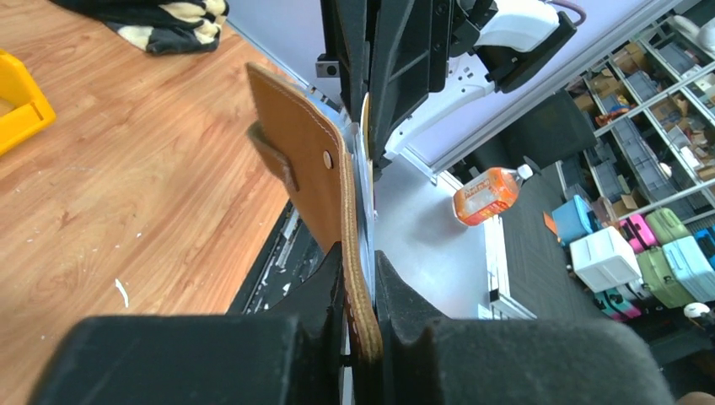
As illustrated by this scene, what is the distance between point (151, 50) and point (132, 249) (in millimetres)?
336

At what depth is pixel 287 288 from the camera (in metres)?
0.527

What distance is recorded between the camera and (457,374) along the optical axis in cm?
3.2

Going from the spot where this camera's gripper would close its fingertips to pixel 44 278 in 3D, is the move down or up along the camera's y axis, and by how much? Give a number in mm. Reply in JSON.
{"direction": "down", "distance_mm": 53}

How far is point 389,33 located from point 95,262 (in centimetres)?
40.6

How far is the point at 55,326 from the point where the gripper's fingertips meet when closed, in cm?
36.7

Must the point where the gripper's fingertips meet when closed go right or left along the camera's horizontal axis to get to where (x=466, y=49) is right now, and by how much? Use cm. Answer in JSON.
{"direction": "right", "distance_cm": 9.1}

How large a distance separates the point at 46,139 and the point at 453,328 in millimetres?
547

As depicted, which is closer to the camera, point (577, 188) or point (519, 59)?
point (519, 59)

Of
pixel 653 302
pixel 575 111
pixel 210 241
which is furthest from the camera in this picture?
pixel 653 302

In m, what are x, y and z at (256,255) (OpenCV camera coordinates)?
(-0.153, 0.070, 0.521)

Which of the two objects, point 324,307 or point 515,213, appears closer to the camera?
point 324,307

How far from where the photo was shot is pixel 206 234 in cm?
48.7

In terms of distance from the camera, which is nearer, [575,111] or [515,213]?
[575,111]

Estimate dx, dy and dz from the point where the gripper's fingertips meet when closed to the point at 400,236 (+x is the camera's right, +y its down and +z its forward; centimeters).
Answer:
(7.5, 4.4, 60.2)

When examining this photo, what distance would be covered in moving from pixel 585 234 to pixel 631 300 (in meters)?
0.703

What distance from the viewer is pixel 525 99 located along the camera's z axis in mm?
798

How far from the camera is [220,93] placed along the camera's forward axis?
0.630 metres

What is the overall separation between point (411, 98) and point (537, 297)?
3.025 metres

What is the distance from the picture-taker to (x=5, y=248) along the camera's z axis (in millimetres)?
350

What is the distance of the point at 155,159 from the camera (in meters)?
0.493

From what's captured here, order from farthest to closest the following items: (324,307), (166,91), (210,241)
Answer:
1. (166,91)
2. (210,241)
3. (324,307)

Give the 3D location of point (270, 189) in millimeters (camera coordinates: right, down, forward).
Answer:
(-153, -27, 594)

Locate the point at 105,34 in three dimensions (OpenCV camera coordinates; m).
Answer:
(-0.386, -0.257, 0.538)

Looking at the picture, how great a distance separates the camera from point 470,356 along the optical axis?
1.26 inches

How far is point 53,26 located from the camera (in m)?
0.493

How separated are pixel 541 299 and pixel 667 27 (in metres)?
4.404
